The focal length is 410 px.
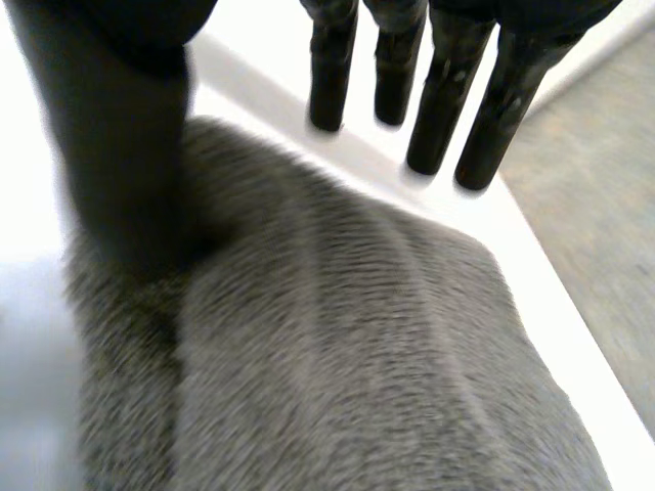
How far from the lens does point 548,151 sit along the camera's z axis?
0.72 meters

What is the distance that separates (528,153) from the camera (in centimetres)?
74.8

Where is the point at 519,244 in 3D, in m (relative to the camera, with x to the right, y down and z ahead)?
(0.299, 0.004, 0.615)

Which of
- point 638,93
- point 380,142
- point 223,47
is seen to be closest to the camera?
point 223,47

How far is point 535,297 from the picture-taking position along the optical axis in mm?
534

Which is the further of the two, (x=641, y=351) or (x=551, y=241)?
(x=551, y=241)

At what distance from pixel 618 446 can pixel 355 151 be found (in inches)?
16.90

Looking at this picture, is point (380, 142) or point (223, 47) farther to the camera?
point (380, 142)

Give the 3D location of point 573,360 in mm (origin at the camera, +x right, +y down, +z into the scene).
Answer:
(306, 145, 490)

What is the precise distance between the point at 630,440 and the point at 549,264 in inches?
10.59

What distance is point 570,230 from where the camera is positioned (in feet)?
2.12

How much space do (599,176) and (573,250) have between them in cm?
12.6

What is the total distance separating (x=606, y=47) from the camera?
683 millimetres

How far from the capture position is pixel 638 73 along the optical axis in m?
0.64

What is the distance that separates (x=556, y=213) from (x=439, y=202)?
0.28 meters

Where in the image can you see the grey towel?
(338, 348)

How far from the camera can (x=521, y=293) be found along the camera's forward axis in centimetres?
51.4

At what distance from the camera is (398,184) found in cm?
48.4
